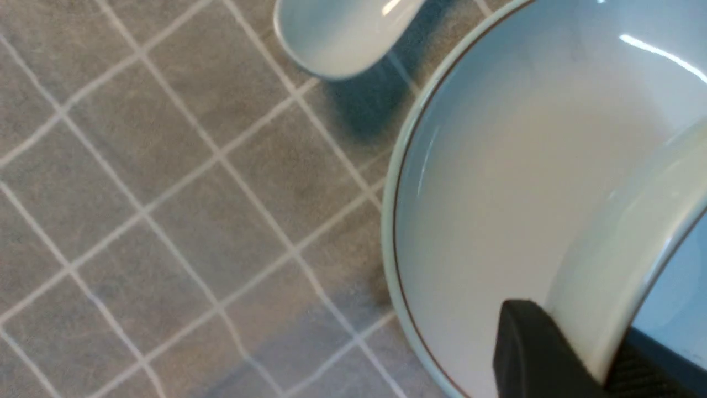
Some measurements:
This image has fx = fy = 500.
**Question:** If you measured straight from the point at x=685, y=194 to the point at x=384, y=245 with a ruler, what would you get (metres)?
**Answer:** Roughly 0.122 meters.

**Question:** If you measured straight from the point at x=45, y=87 to the point at x=481, y=82 with a ruler, what would you get (metres)?
**Answer:** Roughly 0.168 meters.

**Question:** If you measured straight from the point at x=550, y=190 to the point at x=14, y=366 with a ruler, what would you get (metres)?
**Answer:** Roughly 0.232 meters.

